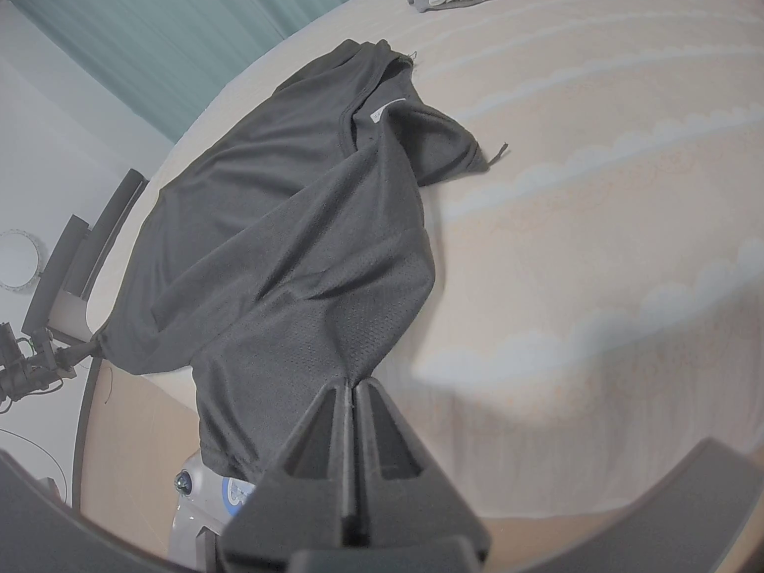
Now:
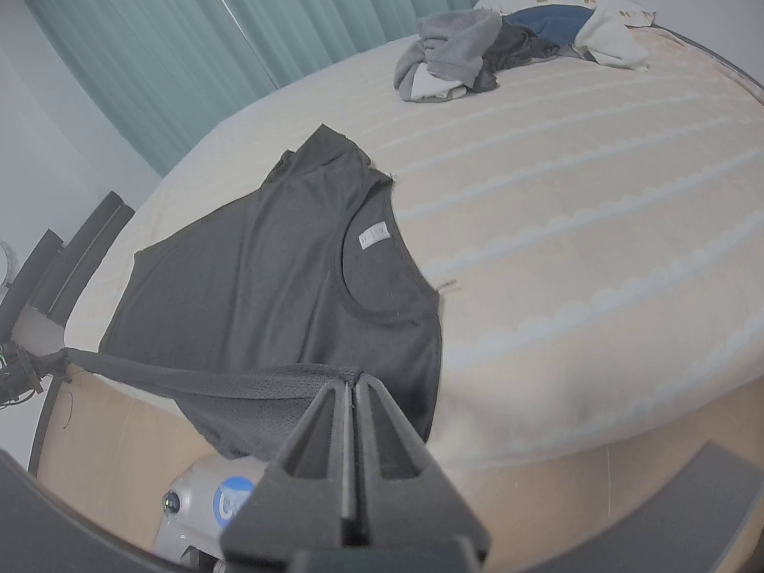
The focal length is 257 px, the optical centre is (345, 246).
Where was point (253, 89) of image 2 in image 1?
[261, 47]
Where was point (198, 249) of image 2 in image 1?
[189, 208]
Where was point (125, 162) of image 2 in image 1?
[142, 138]
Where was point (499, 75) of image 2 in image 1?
out of view
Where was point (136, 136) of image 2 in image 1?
[149, 110]
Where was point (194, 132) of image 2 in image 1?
[206, 97]
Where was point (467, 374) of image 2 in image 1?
[547, 392]
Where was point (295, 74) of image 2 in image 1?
[304, 21]
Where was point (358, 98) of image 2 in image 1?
[368, 22]
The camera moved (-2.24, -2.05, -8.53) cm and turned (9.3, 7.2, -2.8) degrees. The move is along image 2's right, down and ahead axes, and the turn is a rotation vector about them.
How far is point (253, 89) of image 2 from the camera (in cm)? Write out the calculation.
In image 1: (261, 47)
Lens distortion: too large to triangulate
Depth: about 157.4 cm
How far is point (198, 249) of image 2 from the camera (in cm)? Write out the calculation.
In image 1: (189, 208)
Lens distortion: too large to triangulate
Depth: about 41.4 cm
